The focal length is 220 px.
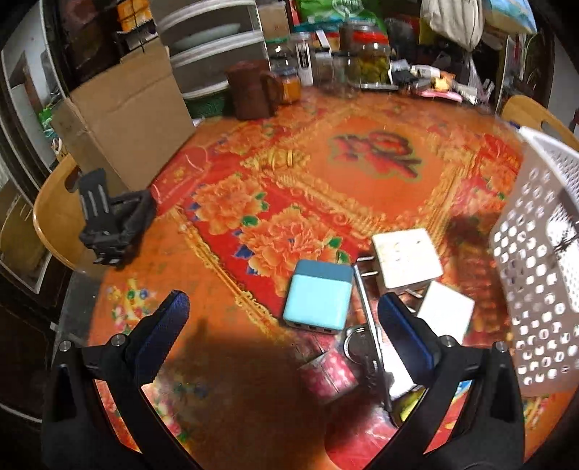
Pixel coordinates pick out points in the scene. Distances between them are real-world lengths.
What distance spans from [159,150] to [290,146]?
0.227 meters

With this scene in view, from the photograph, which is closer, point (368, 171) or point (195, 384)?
point (195, 384)

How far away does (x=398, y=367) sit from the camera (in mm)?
117

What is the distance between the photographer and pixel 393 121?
33.5 cm

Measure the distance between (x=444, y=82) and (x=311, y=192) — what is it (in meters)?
0.547

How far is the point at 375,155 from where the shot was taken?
10.91 inches

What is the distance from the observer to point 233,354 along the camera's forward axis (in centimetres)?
15.5

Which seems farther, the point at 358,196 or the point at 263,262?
the point at 358,196

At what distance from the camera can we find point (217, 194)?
0.276 metres

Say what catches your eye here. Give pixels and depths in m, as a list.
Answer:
- desk [362,174]: 0.257 m
- light-blue charger [318,295]: 0.142 m

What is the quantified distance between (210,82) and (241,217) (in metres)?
0.380

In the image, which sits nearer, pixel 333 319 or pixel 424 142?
pixel 333 319

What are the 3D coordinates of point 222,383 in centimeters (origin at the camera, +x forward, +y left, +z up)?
(14.0, 4.7, -12.3)

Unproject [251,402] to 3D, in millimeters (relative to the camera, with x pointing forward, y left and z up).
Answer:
(128, 23, -132)

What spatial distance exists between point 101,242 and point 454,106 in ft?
2.466

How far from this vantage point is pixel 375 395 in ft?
0.383

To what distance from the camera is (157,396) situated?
0.430ft

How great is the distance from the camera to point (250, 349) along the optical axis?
0.156 metres
